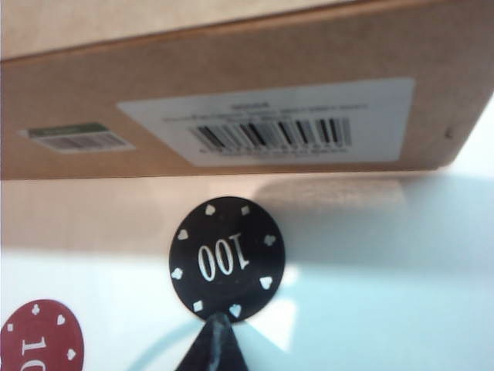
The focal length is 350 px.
- From the camera's view, to which side is the gripper displaced from the dark red chip at (x=42, y=335), right or left?
- Right
- Would light from a torch held at the dark red chip at (x=42, y=335) have to travel right or left across the picture to reach the black chip at (x=227, y=253)?
- Right
